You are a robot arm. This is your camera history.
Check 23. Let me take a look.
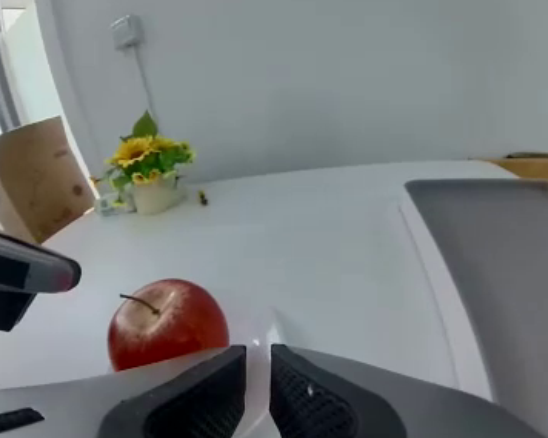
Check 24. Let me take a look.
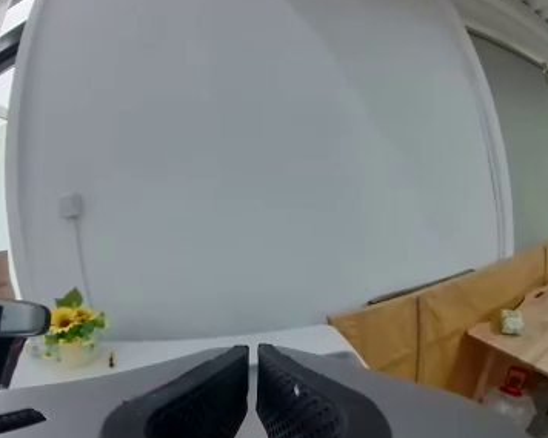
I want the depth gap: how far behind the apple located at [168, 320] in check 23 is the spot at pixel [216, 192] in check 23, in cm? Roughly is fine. About 41 centimeters.
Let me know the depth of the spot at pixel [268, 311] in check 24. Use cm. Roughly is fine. Maybe 78 centimeters.
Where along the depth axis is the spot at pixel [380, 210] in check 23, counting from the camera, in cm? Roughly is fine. Roughly 32 centimeters.
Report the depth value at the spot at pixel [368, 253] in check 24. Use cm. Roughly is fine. It's 85 centimeters away.
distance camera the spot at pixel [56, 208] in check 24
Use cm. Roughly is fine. I'd say 69 centimeters.
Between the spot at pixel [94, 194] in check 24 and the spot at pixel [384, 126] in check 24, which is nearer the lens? The spot at pixel [94, 194] in check 24 is in front.
